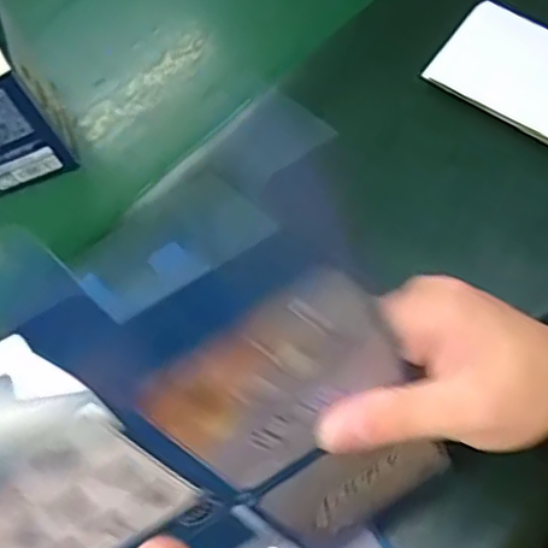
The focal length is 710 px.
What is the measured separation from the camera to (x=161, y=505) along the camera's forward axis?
0.24 m

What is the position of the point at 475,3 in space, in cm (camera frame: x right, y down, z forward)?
(14.5, -19.3, 50.1)

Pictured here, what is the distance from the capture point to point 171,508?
247 mm

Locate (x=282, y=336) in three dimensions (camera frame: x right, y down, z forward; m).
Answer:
(0.004, 0.019, 0.215)

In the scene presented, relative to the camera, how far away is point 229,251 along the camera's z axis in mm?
447

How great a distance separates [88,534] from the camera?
0.781 ft

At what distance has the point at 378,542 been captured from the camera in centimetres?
36.2

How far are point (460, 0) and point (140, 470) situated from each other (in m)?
0.41

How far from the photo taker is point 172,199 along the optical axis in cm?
45.8

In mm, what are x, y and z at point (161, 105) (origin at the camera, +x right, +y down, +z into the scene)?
(-73, -113, 499)

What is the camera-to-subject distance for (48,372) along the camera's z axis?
0.42 meters

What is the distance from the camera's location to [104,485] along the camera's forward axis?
8.94 inches

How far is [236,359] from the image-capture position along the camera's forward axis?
0.21 m

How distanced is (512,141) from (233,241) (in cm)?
19.5
